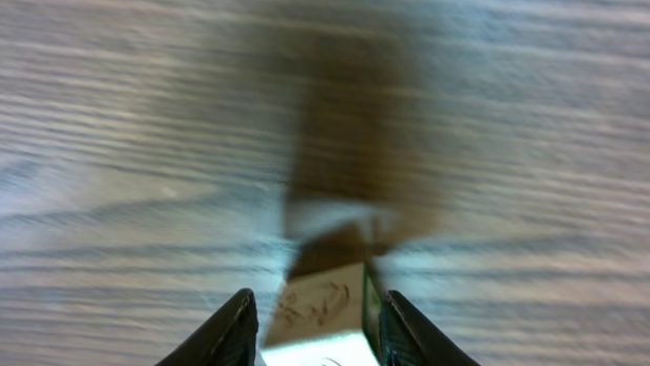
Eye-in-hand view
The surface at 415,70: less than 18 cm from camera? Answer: Yes.
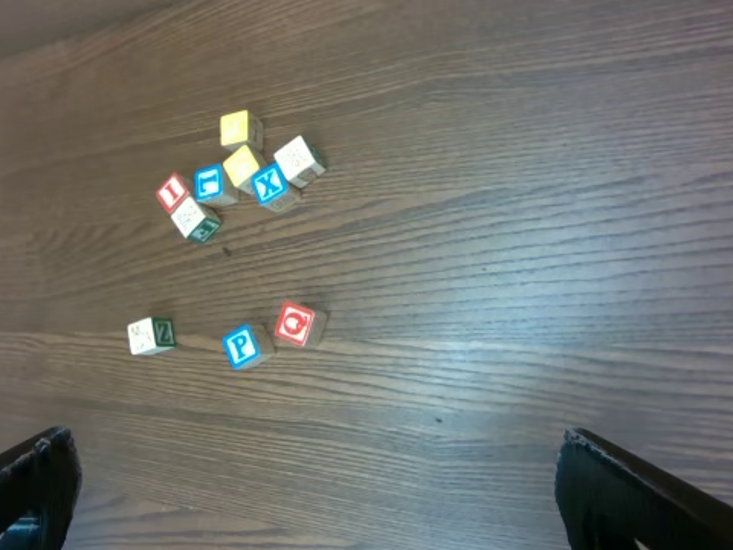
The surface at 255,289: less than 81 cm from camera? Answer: Yes.
